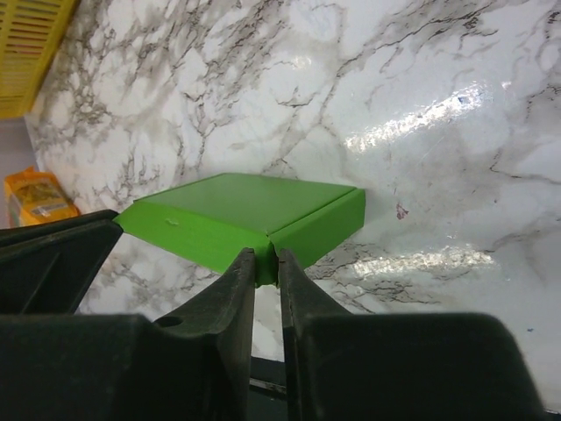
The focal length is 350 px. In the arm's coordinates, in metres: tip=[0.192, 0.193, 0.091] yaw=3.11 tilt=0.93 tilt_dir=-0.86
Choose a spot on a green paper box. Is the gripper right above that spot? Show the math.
Green paper box: at (203, 221)
Spot straight below the gripper: (316, 238)
Offset right in the picture ≈ -0.047 m
Offset up in the picture ≈ 0.009 m
Picture right, in the arm's axes = (cos(yaw), sin(yaw)) = (cos(3.11), sin(3.11)) = (-1.000, 0.032)
Picture up, in the arm's axes = (-sin(yaw), cos(yaw)) = (-0.032, -1.000)
Move = offset right × picture right + offset up × picture up = -0.047 × (-1.000, 0.032) + 0.009 × (-0.032, -1.000) = (0.047, -0.011) m
Target = tip + move = (0.192, 0.193) + (0.047, -0.011) = (0.239, 0.182) m
Length of the move = √(0.047² + (-0.011)²) = 0.048 m
Lined up (within 0.02 m)? 0.048 ≥ 0.02, so no
